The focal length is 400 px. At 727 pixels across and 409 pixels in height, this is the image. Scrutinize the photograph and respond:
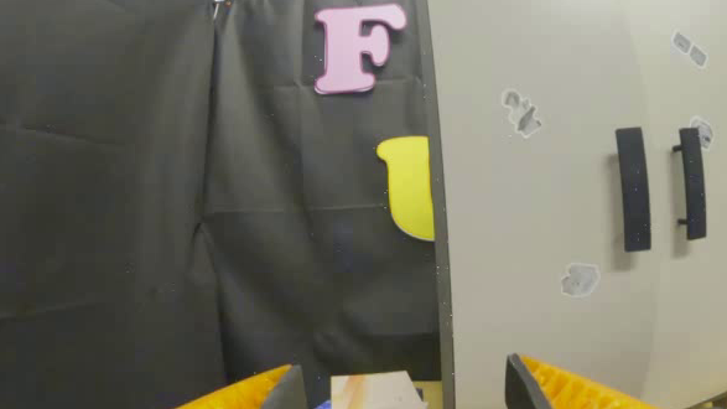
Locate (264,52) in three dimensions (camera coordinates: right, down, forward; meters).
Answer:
(-0.348, -0.579, 1.231)

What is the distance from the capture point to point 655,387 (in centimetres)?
40.9

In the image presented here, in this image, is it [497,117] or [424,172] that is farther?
[424,172]

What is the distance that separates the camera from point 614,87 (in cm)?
42.3

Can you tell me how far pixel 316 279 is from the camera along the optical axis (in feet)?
3.732

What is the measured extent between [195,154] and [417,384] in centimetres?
99.2

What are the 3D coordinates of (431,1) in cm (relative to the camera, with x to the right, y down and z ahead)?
(9.7, -33.7, 50.6)

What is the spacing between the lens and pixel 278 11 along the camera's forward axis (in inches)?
49.06

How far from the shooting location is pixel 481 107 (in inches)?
18.96

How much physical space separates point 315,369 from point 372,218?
553 mm

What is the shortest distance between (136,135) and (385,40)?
2.768ft

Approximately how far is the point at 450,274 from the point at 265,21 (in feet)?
3.982

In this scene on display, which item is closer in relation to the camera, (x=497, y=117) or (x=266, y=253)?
(x=497, y=117)

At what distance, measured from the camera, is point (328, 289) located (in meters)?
1.137

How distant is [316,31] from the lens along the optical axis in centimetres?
123.0

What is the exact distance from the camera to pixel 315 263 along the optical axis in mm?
1146
